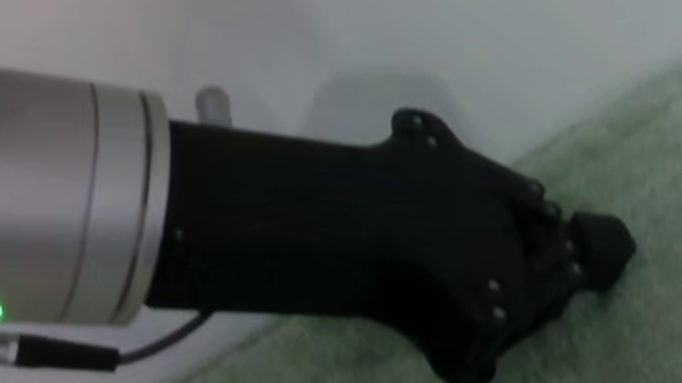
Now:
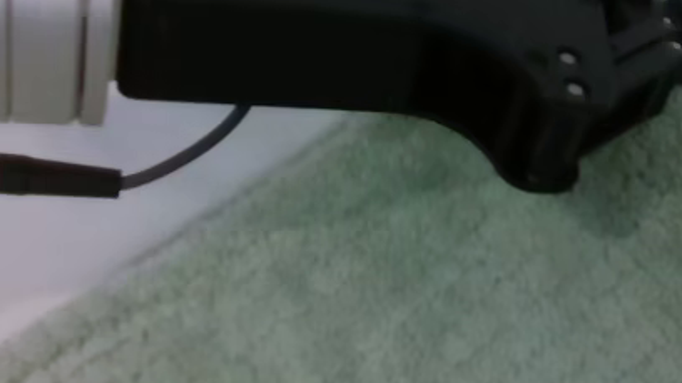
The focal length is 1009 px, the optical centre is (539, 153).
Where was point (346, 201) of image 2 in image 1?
out of view
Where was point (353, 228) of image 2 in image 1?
out of view
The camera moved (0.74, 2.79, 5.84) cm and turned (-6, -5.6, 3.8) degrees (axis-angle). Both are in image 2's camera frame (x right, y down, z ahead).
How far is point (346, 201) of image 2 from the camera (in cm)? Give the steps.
In image 1: out of view, so can't triangulate
Depth by eye: about 25.3 cm
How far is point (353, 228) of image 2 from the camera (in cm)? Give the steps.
In image 1: out of view, so can't triangulate
Depth by eye: about 25.0 cm
